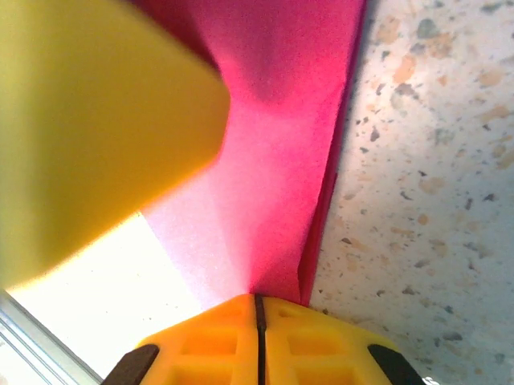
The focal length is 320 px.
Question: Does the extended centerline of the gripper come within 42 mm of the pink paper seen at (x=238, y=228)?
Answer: Yes.

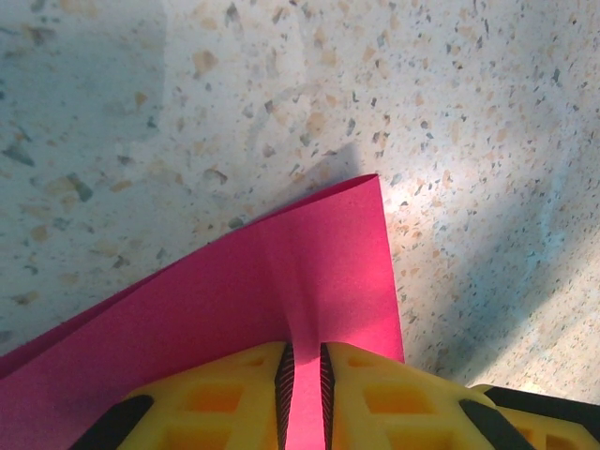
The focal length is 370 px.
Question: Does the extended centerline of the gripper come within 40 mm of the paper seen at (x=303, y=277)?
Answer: Yes.

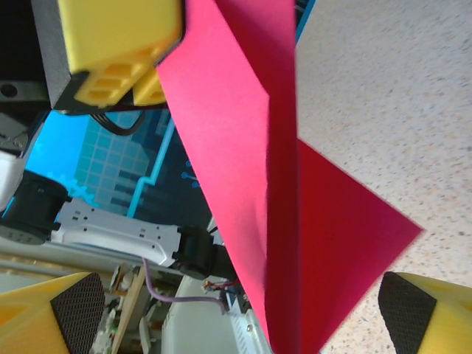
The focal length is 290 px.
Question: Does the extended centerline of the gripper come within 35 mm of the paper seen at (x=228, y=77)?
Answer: No.

